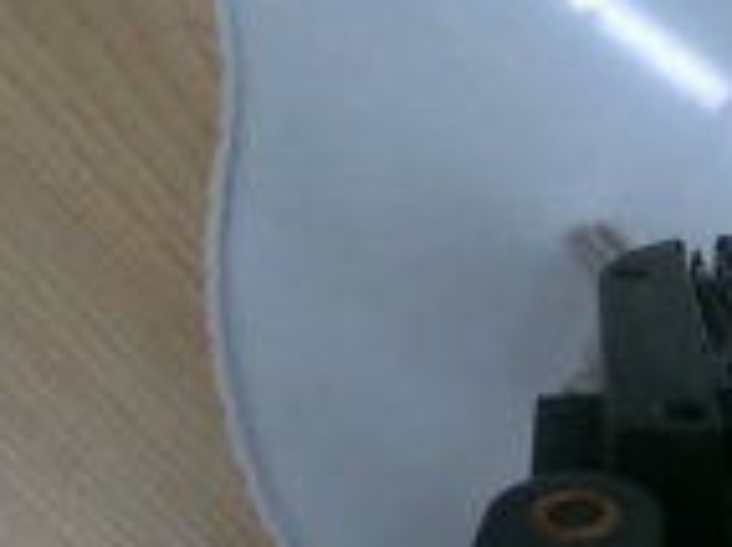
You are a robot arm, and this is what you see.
(1) Tell me how far into the scene the spot at pixel (729, 125) sits, measured from the camera. Report lengths in centimeters. Digits only.
Solution: 15.0
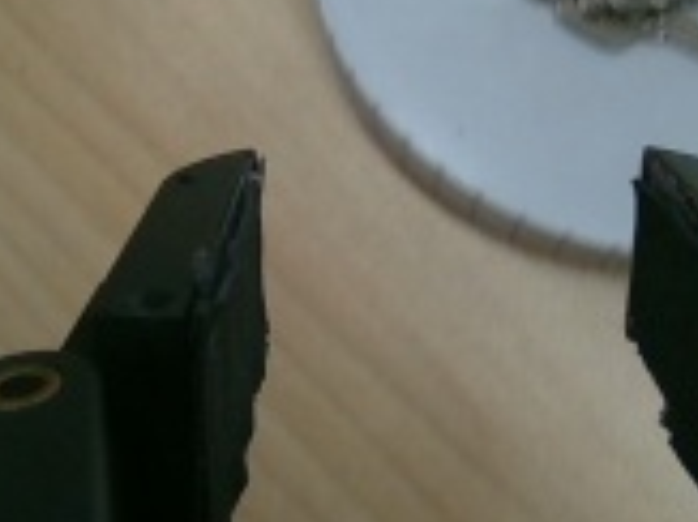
(2) Tell me how far into the scene the spot at pixel (623, 237) sits, measured from the camera. Report lengths in centimeters. Digits only.
Solution: 19.0
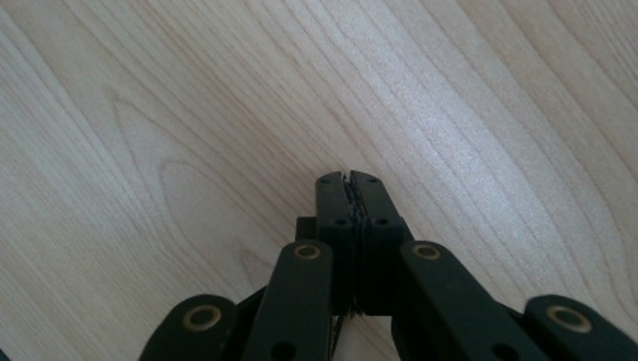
(3) Tell me how far into the scene the spot at pixel (581, 57) sits, measured from the camera. Report lengths in centimeters. Digits only.
Solution: 10.5
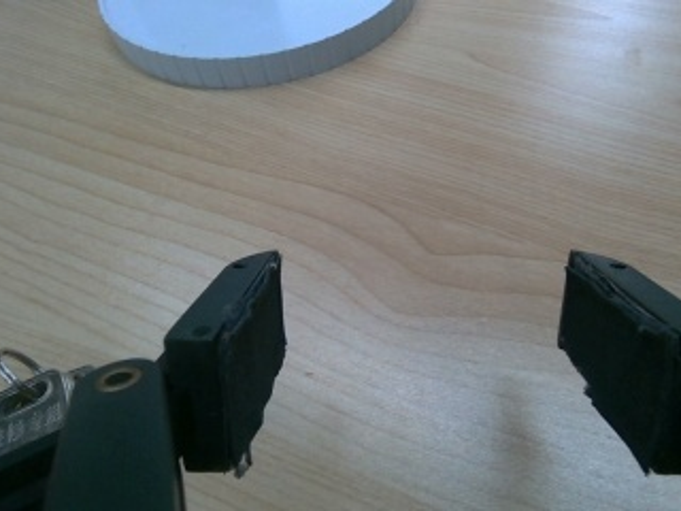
(4) Tell me how far into the scene the spot at pixel (452, 288) sits, measured from the camera. Report lengths in centimeters. Digits only.
Solution: 14.6
